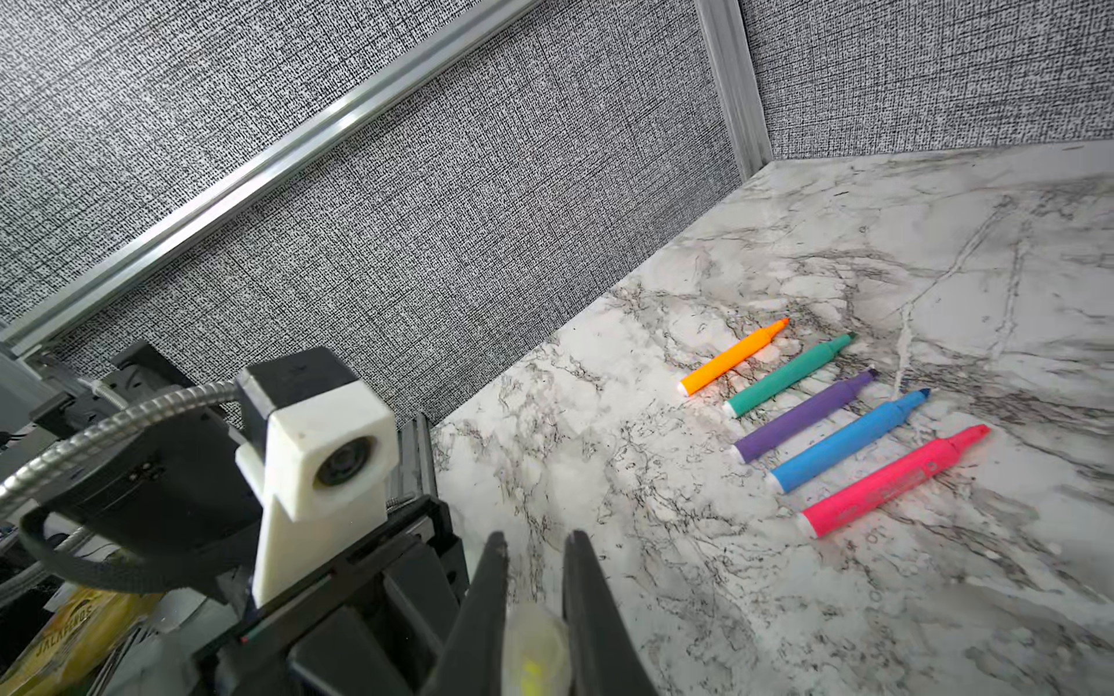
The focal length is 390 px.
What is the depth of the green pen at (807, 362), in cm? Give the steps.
Actual span ≈ 12.2 cm
Edge pixels: (727, 412), (855, 334)
Apparent span = √((855 − 727)² + (412 − 334)²) = 150 px
Depth = focal length × actual span / apparent span = 390 × 12.2 / 150 = 31.7 cm
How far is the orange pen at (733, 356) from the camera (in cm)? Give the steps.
Actual span ≈ 12.3 cm
Edge pixels: (680, 392), (788, 320)
Apparent span = √((788 − 680)² + (392 − 320)²) = 130 px
Depth = focal length × actual span / apparent span = 390 × 12.3 / 130 = 36.9 cm
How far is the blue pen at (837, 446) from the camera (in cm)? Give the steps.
Actual span ≈ 12.1 cm
Edge pixels: (770, 487), (929, 392)
Apparent span = √((929 − 770)² + (487 − 392)²) = 185 px
Depth = focal length × actual span / apparent span = 390 × 12.1 / 185 = 25.5 cm
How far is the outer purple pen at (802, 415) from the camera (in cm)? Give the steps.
Actual span ≈ 11.7 cm
Edge pixels: (738, 455), (876, 371)
Apparent span = √((876 − 738)² + (455 − 371)²) = 162 px
Depth = focal length × actual span / apparent span = 390 × 11.7 / 162 = 28.2 cm
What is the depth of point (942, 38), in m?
0.438
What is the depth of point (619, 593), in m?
0.280
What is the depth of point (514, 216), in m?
0.617
